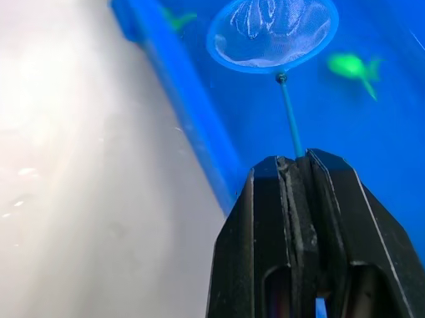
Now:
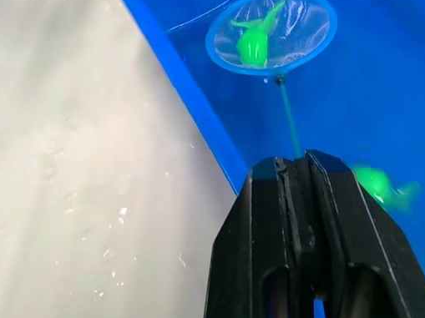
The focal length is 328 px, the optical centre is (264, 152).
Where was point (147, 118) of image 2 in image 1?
[62, 75]
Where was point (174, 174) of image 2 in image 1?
[91, 139]
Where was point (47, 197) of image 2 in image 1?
out of view
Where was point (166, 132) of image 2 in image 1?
[85, 92]
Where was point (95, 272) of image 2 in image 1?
out of view
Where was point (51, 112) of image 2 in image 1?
out of view
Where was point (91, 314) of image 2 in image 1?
out of view
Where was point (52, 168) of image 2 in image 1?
out of view
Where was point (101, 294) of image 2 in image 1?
out of view
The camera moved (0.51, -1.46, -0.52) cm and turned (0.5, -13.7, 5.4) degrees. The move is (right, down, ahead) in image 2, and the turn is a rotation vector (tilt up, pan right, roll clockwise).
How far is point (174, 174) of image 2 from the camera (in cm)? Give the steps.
Match in image 1: (91, 139)
Lens distortion: small
With the camera's turn undone = (91, 139) rotated by (-0.5, 13.7, -5.4) degrees = (181, 154)
Parallax in y = 154 - 174 = -20 px
Pixels from centre = 154 - 152 = 2 px
Depth = (focal length * move down - pixels from centre * move ahead) / parallax = (328 * (-1.46) - 2 * (-0.52)) / (-20) = (-478.88 - (-1.04)) / (-20) = -477.84 / (-20) = 23.9 cm
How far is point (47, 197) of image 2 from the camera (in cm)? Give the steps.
Match in image 1: out of view, so can't triangulate
Estimated depth ~ 23.2 cm
